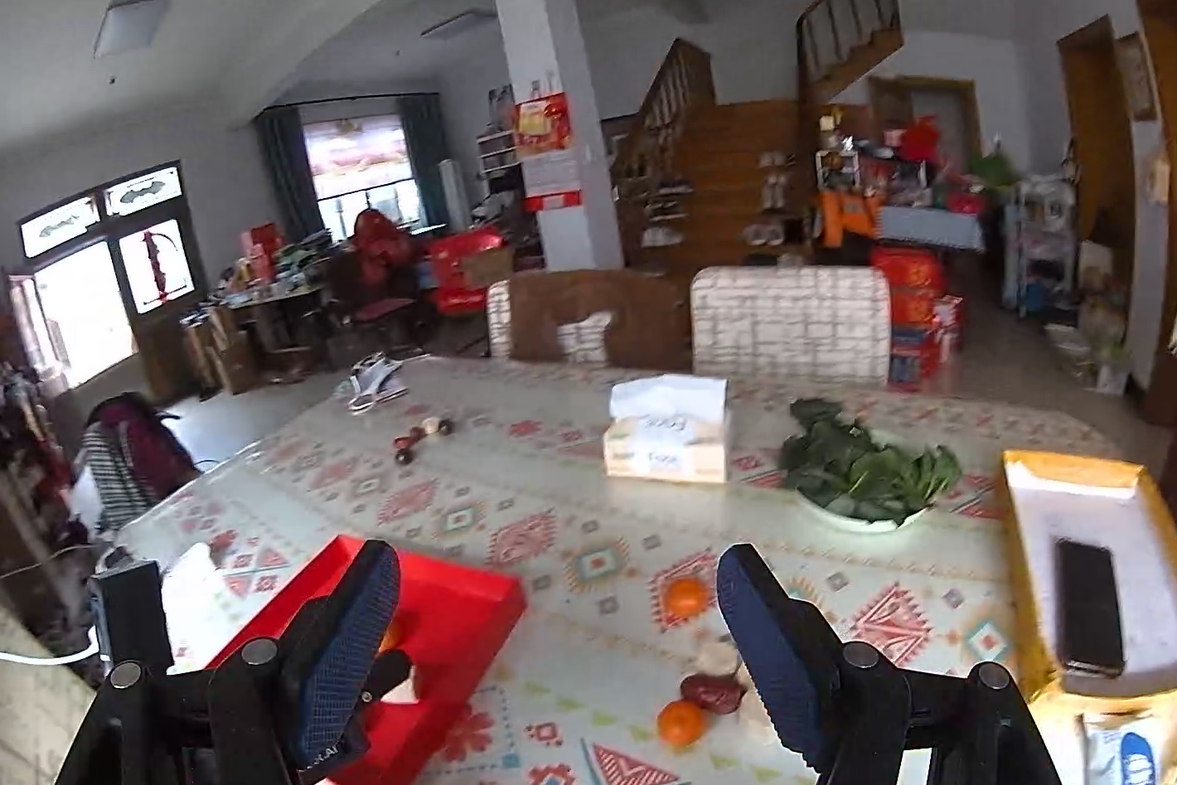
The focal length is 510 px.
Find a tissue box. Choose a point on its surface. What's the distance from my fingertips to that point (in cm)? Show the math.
Where the fingertips would meet: pixel (560, 552), depth ≈ 12.9 cm
Tissue box: pixel (631, 455), depth ≈ 56.6 cm
Forward = object depth - fingertip depth = 56.6 - 12.9 = 43.7 cm
Right of the fingertips ≈ 8.3 cm
Down from the fingertips ≈ 1.2 cm
Straight-line distance = √(forward² + right² + down²) = √(43.7² + 8.3² + 1.2²) = 44.5 cm
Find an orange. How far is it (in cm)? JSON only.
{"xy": [681, 721], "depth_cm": 27.6}
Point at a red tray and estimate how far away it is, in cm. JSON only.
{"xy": [456, 612], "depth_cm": 43.1}
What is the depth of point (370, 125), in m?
5.837
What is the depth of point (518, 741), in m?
0.308
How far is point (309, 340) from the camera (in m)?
3.873
